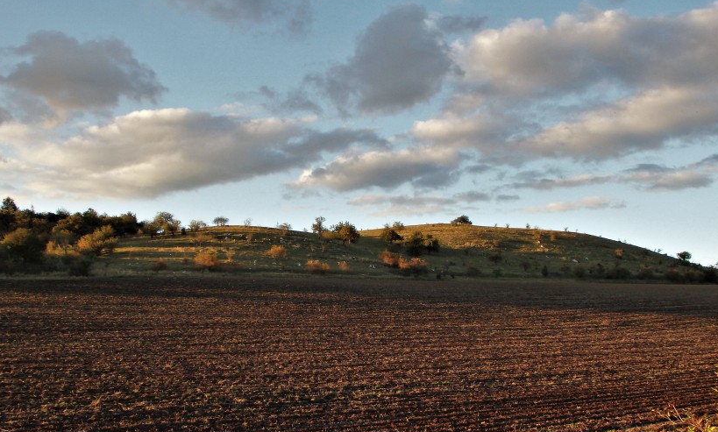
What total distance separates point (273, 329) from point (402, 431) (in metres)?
12.4

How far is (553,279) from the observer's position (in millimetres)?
63186

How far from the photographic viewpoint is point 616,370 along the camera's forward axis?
16.6m

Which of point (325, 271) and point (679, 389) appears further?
point (325, 271)

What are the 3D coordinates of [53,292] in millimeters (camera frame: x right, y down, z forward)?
(-17166, 4308, 30378)

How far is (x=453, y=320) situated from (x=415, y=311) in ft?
10.3

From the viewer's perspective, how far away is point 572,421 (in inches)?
453

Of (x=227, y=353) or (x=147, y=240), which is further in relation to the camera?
(x=147, y=240)

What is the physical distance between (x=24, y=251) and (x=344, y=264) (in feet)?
95.9

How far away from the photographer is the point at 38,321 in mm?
21875

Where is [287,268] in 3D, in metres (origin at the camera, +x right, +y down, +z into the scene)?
(-7.09, 5.22, 52.84)

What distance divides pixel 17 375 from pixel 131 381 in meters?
3.01

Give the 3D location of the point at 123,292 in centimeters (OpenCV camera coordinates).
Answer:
(-1390, 451, 3174)

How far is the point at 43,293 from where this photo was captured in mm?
29836

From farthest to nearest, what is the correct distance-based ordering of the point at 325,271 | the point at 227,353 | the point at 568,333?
1. the point at 325,271
2. the point at 568,333
3. the point at 227,353

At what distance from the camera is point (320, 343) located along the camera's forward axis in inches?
771

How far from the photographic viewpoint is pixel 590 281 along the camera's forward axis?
62.3m

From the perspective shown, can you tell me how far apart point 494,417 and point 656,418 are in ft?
12.1

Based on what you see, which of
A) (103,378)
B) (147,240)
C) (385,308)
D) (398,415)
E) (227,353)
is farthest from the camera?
(147,240)

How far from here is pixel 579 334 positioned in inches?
934

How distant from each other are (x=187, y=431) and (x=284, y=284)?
30.2m

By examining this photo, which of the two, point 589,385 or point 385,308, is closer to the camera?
point 589,385

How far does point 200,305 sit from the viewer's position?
2813cm
